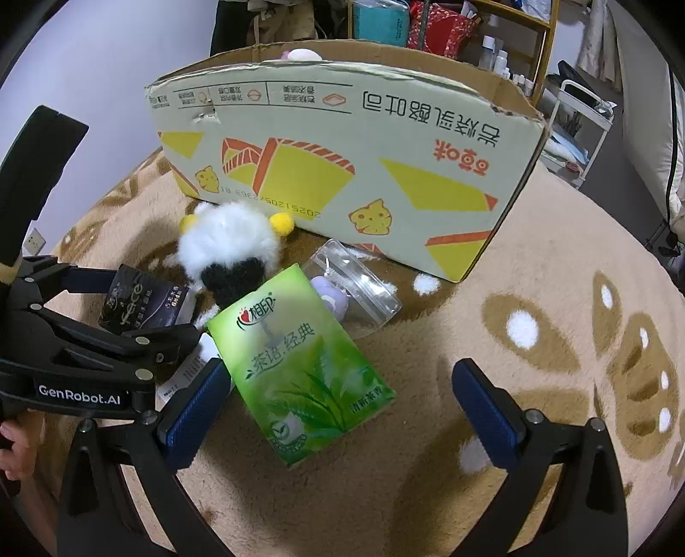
The depth at the point at (323, 293) is fifteen centimetres.
Of the point at (397, 487) and the point at (551, 358), nearest the camera position is the point at (397, 487).
The photo places the point at (415, 348) at a depth of fourteen centimetres.
In camera coordinates, the point at (408, 102) has a depth of eight centimetres.
